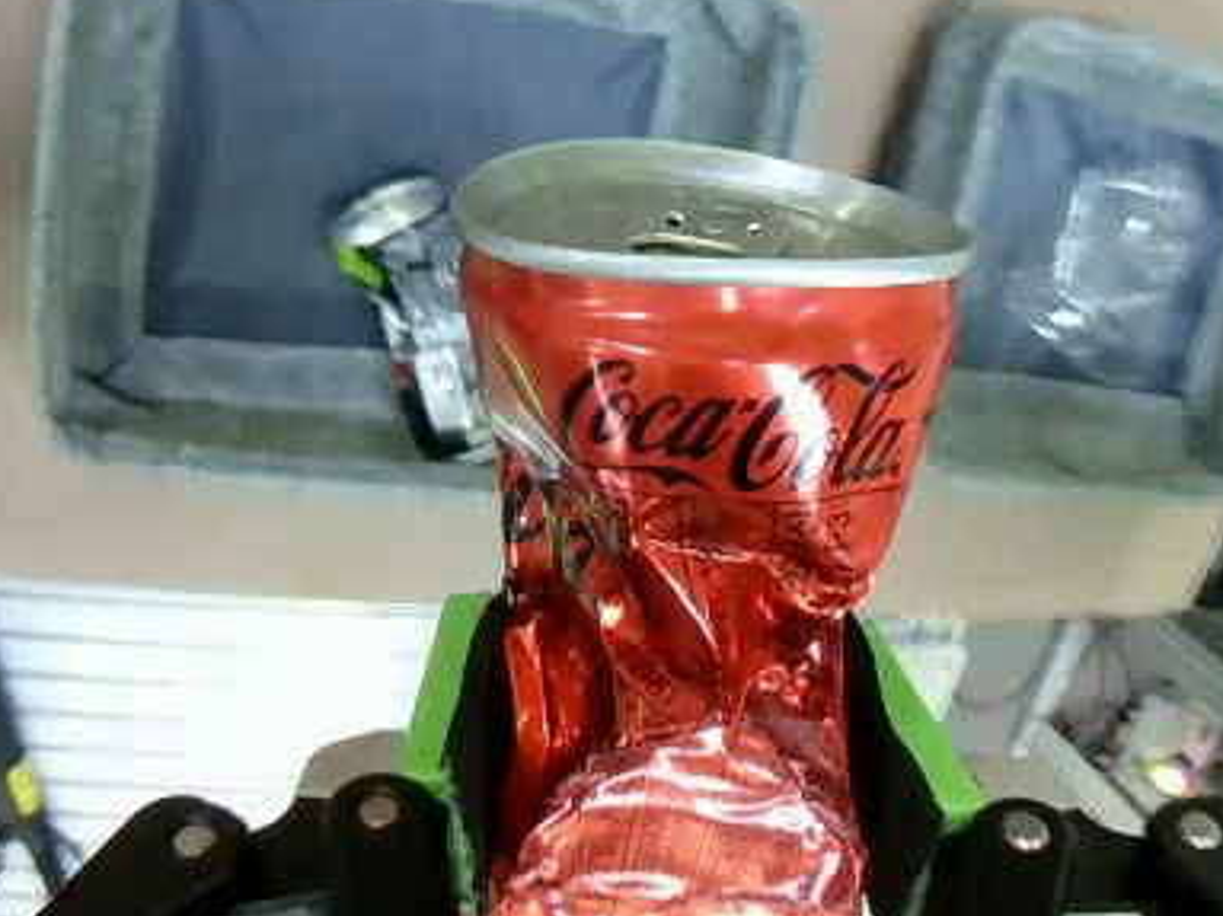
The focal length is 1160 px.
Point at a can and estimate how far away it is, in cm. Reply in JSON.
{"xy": [391, 237], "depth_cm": 44.1}
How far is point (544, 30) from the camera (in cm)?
47.4
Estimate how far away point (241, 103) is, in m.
0.447
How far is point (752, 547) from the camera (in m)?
0.114
